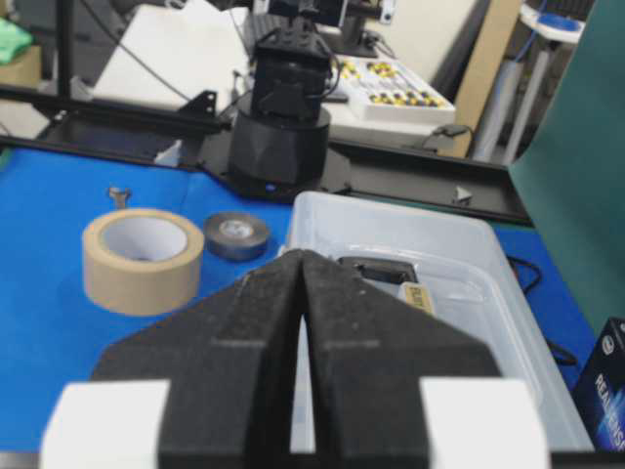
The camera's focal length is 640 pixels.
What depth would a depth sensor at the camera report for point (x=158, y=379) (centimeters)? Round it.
about 8 centimeters
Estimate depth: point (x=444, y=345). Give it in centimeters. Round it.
about 9 centimeters
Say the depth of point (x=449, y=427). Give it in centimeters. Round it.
about 8 centimeters
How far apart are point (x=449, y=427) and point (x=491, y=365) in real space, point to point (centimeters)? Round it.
about 1 centimeter
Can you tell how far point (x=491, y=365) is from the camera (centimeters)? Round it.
about 8 centimeters
